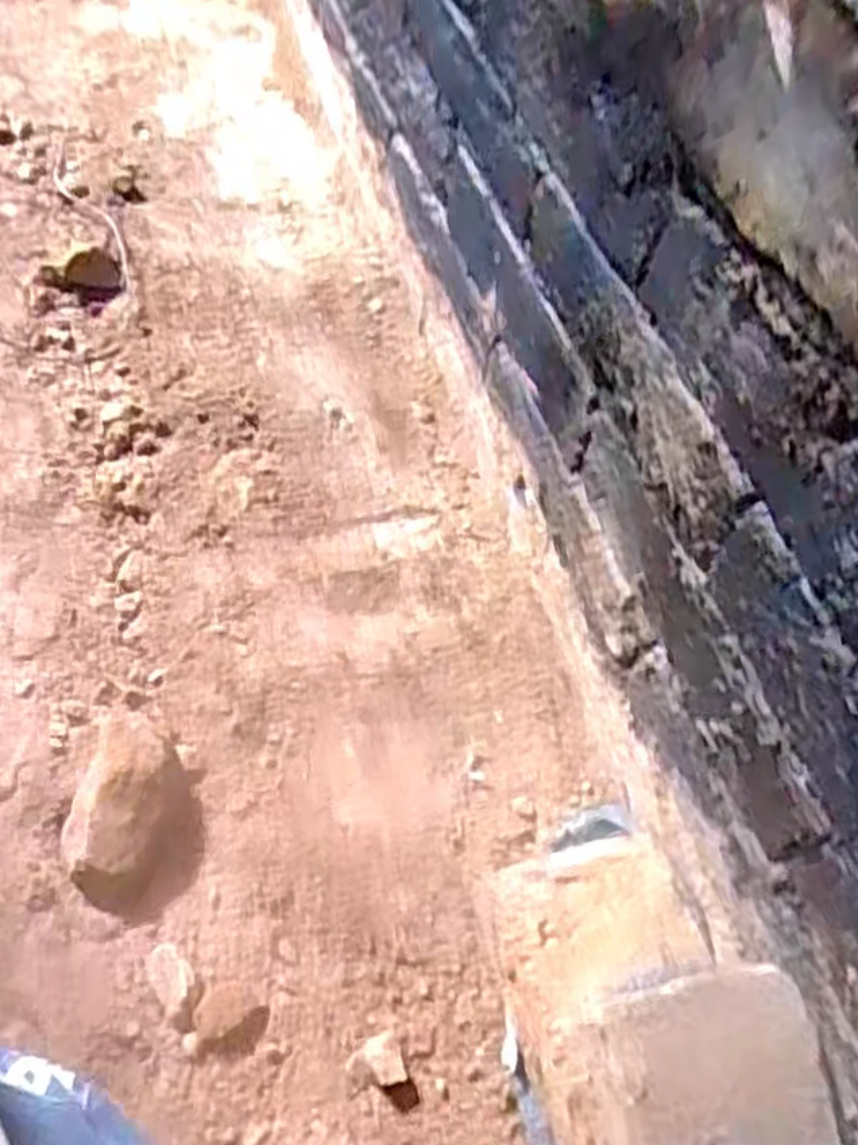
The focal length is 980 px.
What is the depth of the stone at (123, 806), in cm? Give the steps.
Endpoints: (141, 712), (86, 876)
Physical span ≈ 11.2 cm
Span in pixels = √((141 − 86)² + (876 − 712)²) = 173 px
Distance = focal length × physical span ÷ span in pixels = 980 × 11.2 ÷ 173 = 63.4 cm
